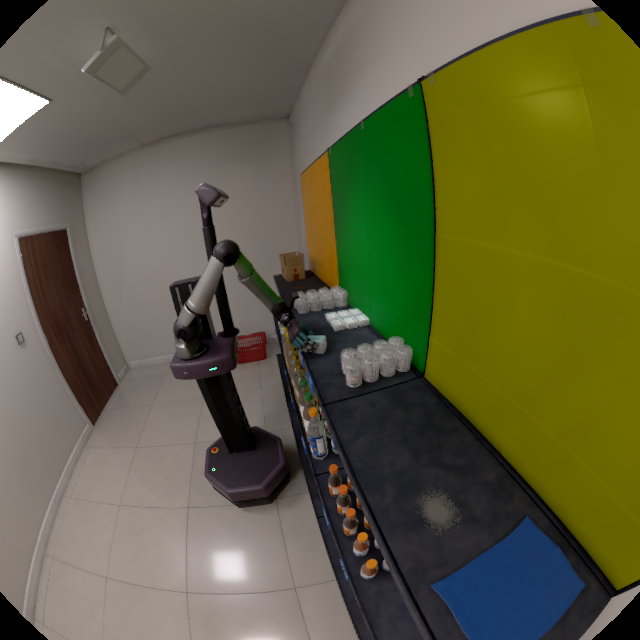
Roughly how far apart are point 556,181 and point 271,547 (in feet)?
5.794

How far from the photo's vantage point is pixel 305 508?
1211 mm

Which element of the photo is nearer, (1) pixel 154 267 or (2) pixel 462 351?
(2) pixel 462 351

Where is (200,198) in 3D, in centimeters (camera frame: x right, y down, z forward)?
(-44.0, -44.7, 78.6)

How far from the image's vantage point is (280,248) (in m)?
2.777

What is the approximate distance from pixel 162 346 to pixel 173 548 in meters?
2.486

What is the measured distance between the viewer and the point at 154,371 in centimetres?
270.3

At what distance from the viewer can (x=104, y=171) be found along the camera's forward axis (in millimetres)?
1817

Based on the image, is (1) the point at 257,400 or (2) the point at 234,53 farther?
(1) the point at 257,400

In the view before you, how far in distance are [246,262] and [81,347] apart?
2.520 m

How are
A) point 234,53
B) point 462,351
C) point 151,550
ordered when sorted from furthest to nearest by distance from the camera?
1. point 234,53
2. point 151,550
3. point 462,351

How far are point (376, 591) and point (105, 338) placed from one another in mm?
3447

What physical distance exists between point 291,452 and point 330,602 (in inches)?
42.58

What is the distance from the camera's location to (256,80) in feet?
4.190

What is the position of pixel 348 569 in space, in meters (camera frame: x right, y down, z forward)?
(0.087, 0.764, 0.501)

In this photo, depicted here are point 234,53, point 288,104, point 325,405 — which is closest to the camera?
point 325,405

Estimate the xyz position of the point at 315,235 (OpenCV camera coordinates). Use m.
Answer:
(-0.035, -0.664, 1.914)

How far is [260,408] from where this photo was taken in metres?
2.081

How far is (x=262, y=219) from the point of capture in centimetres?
260.0

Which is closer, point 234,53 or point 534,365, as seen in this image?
point 534,365

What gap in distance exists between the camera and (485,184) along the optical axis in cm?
39.0

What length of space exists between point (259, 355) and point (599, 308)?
296.0 cm

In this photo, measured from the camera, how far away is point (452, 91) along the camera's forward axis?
13.80 inches
